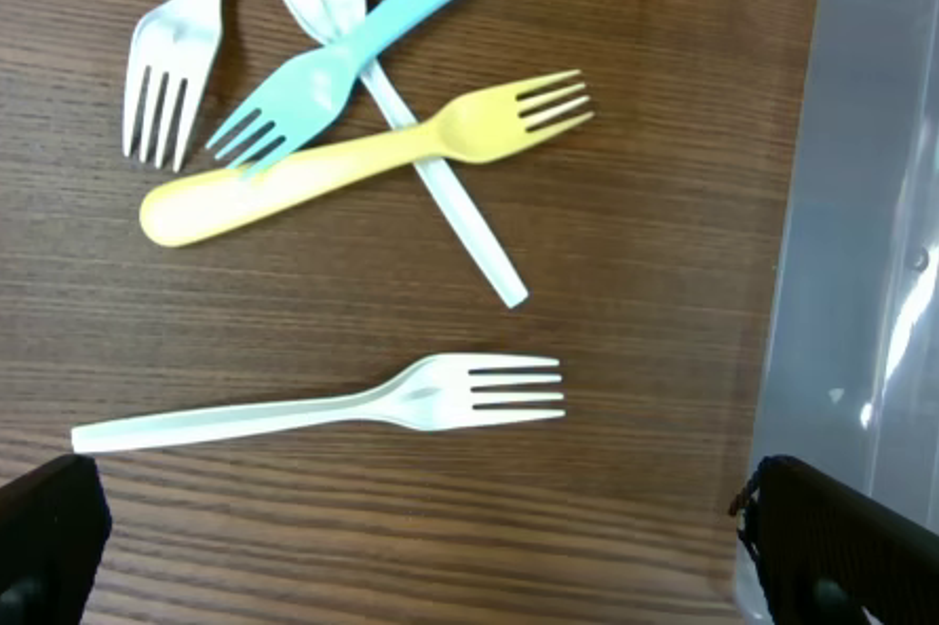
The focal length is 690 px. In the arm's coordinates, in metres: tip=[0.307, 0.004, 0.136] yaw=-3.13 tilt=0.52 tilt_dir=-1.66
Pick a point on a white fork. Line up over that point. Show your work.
White fork: at (429, 402)
Where the gripper would land: (405, 368)
Offset right in the image ~ 0.009 m
Offset up in the image ~ -0.012 m
Image right, in the arm's axes = (cos(yaw), sin(yaw)) = (cos(-3.13), sin(-3.13)) = (-1.000, -0.012)
Image up, in the arm's axes = (-sin(yaw), cos(yaw)) = (0.012, -1.000)
Move = offset right * image right + offset up * image up = 0.009 * (-1.000, -0.012) + (-0.012) * (0.012, -1.000) = (-0.009, 0.012) m
Goal = tip + move = (0.307, 0.004) + (-0.009, 0.012) = (0.298, 0.016) m
Distance to move = sqrt((-0.009)**2 + 0.012**2) = 0.015 m
Lined up to begin with (within 0.02 m)? 0.015 < 0.02, so yes
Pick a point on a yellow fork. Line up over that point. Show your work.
Yellow fork: at (477, 131)
Where the gripper would land: (405, 368)
Offset right in the image ~ 0.024 m
Offset up in the image ~ 0.083 m
Image right, in the arm's axes = (cos(yaw), sin(yaw)) = (cos(-3.13), sin(-3.13)) = (-1.000, -0.012)
Image up, in the arm's axes = (-sin(yaw), cos(yaw)) = (0.012, -1.000)
Move = offset right * image right + offset up * image up = 0.024 * (-1.000, -0.012) + 0.083 * (0.012, -1.000) = (-0.023, -0.083) m
Goal = tip + move = (0.307, 0.004) + (-0.023, -0.083) = (0.284, -0.079) m
Distance to move = sqrt((-0.023)**2 + (-0.083)**2) = 0.086 m
Lined up to begin with (within 0.02 m)? 0.086 >= 0.02, so no
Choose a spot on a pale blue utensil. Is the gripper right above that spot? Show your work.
Pale blue utensil: at (294, 106)
Where the gripper would land: (405, 368)
Offset right in the image ~ -0.039 m
Offset up in the image ~ 0.088 m
Image right, in the arm's axes = (cos(yaw), sin(yaw)) = (cos(-3.13), sin(-3.13)) = (-1.000, -0.012)
Image up, in the arm's axes = (-sin(yaw), cos(yaw)) = (0.012, -1.000)
Move = offset right * image right + offset up * image up = -0.039 * (-1.000, -0.012) + 0.088 * (0.012, -1.000) = (0.040, -0.088) m
Goal = tip + move = (0.307, 0.004) + (0.040, -0.088) = (0.347, -0.084) m
Distance to move = sqrt(0.040**2 + (-0.088)**2) = 0.097 m
Lined up (within 0.02 m)? 0.097 >= 0.02, so no
